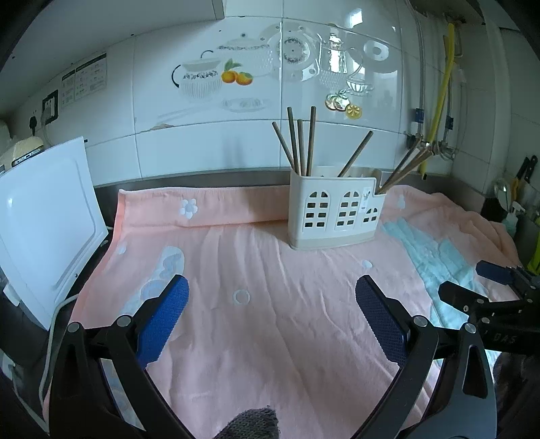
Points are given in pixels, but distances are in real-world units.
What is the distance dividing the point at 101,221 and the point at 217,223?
286mm

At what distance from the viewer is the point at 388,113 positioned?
0.43 meters

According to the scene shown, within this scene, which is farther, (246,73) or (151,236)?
(151,236)

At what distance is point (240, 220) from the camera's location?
1.471 ft

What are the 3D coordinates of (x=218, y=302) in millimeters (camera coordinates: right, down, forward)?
(-76, 120, 273)

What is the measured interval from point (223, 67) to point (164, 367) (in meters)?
0.51

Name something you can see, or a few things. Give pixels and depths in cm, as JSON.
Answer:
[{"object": "glossy white wall tiles", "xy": [357, 57], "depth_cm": 35.0}]

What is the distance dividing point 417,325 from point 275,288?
0.26 meters

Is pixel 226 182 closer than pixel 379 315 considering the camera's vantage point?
No

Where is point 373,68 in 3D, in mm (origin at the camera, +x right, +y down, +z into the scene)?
(248, -368, 365)

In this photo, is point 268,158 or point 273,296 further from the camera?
point 268,158

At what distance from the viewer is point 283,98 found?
1.278 feet

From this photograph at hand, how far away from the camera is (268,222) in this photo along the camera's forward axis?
0.47 metres

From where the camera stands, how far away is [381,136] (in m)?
0.46

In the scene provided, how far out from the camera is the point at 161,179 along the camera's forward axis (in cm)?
41.6

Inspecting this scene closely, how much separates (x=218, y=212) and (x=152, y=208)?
152 millimetres

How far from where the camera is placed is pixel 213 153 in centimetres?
42.6

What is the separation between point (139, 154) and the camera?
1.282 ft
